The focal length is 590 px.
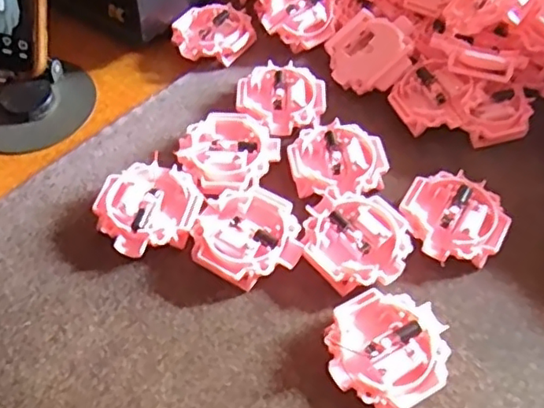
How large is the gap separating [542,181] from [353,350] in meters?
0.16

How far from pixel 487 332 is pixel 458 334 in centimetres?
1.5

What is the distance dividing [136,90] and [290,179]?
12.9cm

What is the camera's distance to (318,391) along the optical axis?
0.871 ft

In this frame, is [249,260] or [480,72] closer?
[249,260]

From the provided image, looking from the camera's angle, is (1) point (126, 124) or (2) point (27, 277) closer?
(2) point (27, 277)

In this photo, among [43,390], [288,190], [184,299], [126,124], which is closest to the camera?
[43,390]

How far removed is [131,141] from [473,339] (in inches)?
8.53

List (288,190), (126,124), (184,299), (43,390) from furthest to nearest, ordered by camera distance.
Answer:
(126,124)
(288,190)
(184,299)
(43,390)

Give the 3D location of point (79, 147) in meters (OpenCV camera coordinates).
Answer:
(-0.114, -0.033, 0.350)

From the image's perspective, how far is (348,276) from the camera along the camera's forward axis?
0.28m

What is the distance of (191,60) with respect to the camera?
388 mm

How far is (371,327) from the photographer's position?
27.4 cm

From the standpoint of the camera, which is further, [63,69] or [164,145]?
[63,69]

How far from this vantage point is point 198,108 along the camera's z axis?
1.205 feet

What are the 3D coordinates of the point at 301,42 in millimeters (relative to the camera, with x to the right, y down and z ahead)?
(20, -106, 390)

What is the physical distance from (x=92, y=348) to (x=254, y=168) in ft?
0.41

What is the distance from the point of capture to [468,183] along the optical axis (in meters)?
0.32

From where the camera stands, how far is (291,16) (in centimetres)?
38.7

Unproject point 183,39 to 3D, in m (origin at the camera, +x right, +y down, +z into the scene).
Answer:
(-0.059, -0.108, 0.393)

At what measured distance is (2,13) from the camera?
0.977 ft

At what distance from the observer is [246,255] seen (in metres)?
0.29

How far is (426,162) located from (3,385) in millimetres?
249
